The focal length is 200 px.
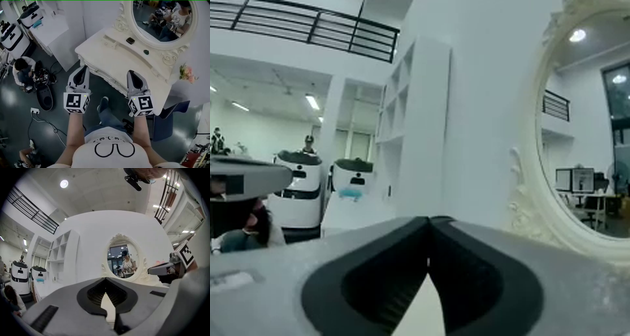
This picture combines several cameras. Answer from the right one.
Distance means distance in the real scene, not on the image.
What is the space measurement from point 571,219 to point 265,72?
14.923ft

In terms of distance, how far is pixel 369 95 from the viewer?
3709 mm

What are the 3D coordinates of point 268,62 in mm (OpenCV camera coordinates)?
(-2560, -1597, 2475)

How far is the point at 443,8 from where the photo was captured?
1.347 m

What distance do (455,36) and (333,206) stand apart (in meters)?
1.439

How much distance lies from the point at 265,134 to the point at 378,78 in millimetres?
3636

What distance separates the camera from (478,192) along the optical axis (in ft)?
2.717

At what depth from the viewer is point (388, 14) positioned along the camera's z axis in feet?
11.306

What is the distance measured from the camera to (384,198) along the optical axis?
1600 millimetres

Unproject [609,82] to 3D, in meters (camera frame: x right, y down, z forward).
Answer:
(0.493, -0.187, 0.346)

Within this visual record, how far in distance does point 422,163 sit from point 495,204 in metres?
0.479

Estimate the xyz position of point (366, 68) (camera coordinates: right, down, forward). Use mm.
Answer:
(-964, -1702, 3062)

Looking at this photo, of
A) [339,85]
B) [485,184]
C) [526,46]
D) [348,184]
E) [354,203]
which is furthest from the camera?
[339,85]

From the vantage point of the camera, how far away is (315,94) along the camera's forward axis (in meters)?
3.821

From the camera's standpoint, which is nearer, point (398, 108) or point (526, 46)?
point (526, 46)

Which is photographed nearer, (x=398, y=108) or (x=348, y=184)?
(x=398, y=108)

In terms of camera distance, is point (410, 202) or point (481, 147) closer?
point (481, 147)

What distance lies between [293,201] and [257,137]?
383.4 cm

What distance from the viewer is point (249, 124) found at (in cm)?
420.9

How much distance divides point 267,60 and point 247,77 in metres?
1.398

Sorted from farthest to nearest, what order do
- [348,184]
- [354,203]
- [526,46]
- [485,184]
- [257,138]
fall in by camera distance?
[257,138]
[348,184]
[354,203]
[485,184]
[526,46]

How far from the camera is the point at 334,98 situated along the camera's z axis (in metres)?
2.891

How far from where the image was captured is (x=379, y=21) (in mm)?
3357
